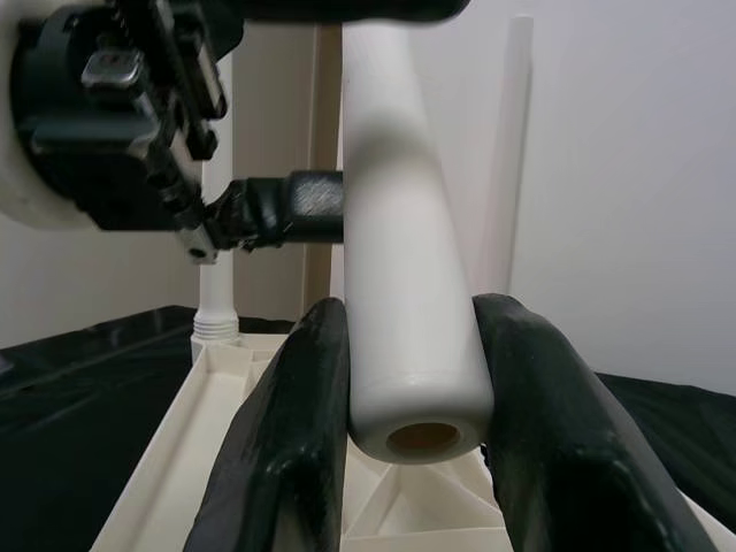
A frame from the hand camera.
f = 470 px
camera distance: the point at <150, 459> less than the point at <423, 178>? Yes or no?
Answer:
No.
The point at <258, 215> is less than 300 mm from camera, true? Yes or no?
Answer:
Yes.
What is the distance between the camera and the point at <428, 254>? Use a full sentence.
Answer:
From where the picture was taken, the point at <428, 254> is about 91 mm away.
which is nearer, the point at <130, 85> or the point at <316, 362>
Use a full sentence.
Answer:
From the camera's viewpoint, the closer of the point at <130, 85> and the point at <316, 362> is the point at <316, 362>.
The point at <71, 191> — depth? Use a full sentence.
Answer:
The distance from the camera to the point at <71, 191> is 115 mm.
